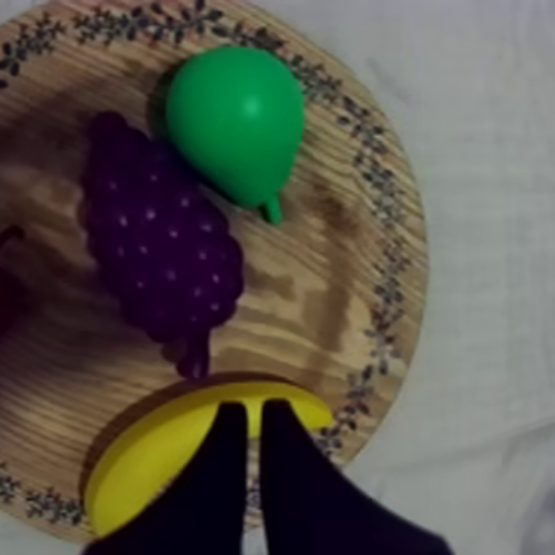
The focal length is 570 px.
Scanning the photo from its left edge to its right, does the centre come after or before the grapes at (158, 244)? -> after
Using screen coordinates where y increases downward, is the dy needed to move a cursor from the grapes at (158, 244) to the pear positive or negative? -> negative
